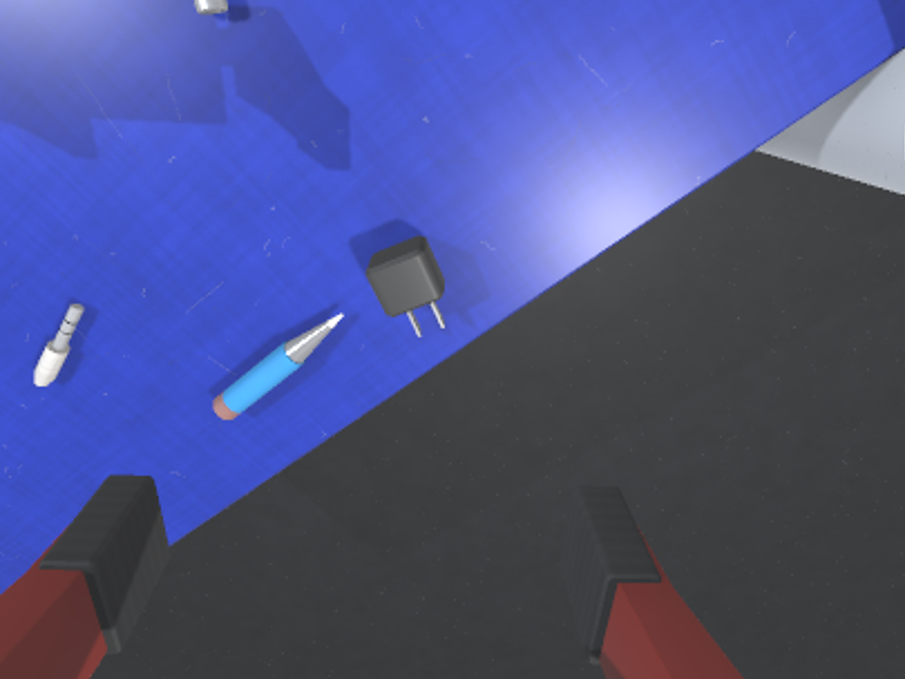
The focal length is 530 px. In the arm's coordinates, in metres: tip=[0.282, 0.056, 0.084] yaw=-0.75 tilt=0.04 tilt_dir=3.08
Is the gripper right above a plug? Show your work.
Plug: pixel (407, 280)
Spot straight below the gripper: (407, 275)
Gap right in the image ≈ 0.000 m
Gap up in the image ≈ -0.003 m
Image right, in the arm's axes = (cos(yaw), sin(yaw)) = (cos(-0.75), sin(-0.75)) = (0.732, -0.682)
Image up, in the arm's axes = (-sin(yaw), cos(yaw)) = (0.682, 0.732)
Move = gap right * image right + gap up * image up = 0.000 * (0.732, -0.682) + (-0.003) * (0.682, 0.732) = (-0.002, -0.002) m
Goal = tip + move = (0.282, 0.056) + (-0.002, -0.002) = (0.280, 0.054) m
Length of the move = sqrt((-0.002)^2 + (-0.002)^2) = 0.003 m
Lined up (within 0.02 m)? 0.003 < 0.02, so yes
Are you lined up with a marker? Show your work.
Marker: pixel (271, 371)
Spot straight below the gripper: (407, 275)
Gap right in the image ≈ -0.072 m
Gap up in the image ≈ -0.063 m
Image right, in the arm's axes = (cos(yaw), sin(yaw)) = (cos(-0.75), sin(-0.75)) = (0.732, -0.682)
Image up, in the arm's axes = (-sin(yaw), cos(yaw)) = (0.682, 0.732)
Move = gap right * image right + gap up * image up = -0.072 * (0.732, -0.682) + (-0.063) * (0.682, 0.732) = (-0.096, 0.003) m
Goal = tip + move = (0.282, 0.056) + (-0.096, 0.003) = (0.186, 0.059) m
Length of the move = sqrt((-0.096)^2 + 0.003^2) = 0.096 m
Lined up (within 0.02 m)? 0.096 >= 0.02, so no
